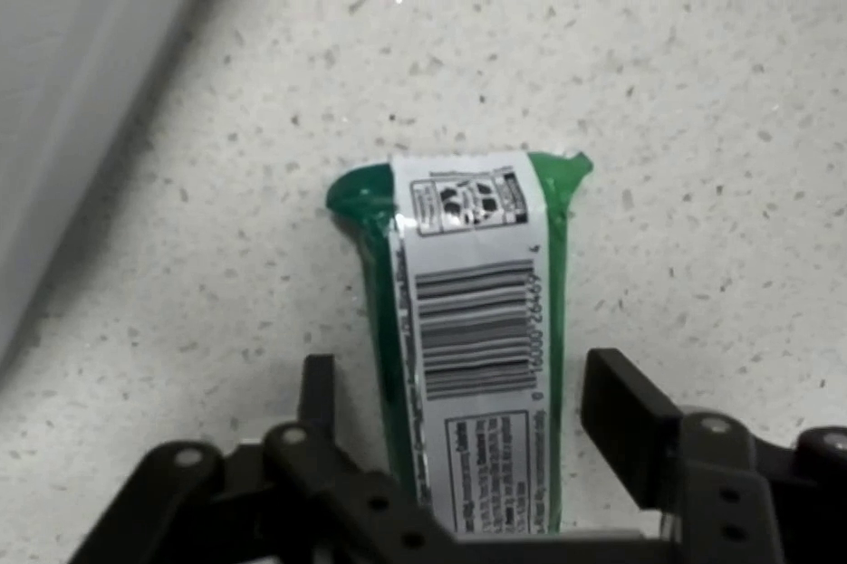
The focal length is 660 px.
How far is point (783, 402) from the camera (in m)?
0.178
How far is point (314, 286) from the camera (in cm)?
16.2
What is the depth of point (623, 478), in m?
0.142
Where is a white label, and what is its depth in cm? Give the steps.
Location: (469, 232)
Opposite edges: (402, 351), (548, 341)
Apparent span = √((548 − 402)² + (351 − 341)²) = 146 px
True span ≈ 3.2 cm
Depth = focal length × true span ÷ apparent span = 660 × 3.2 ÷ 146 = 14.5 cm
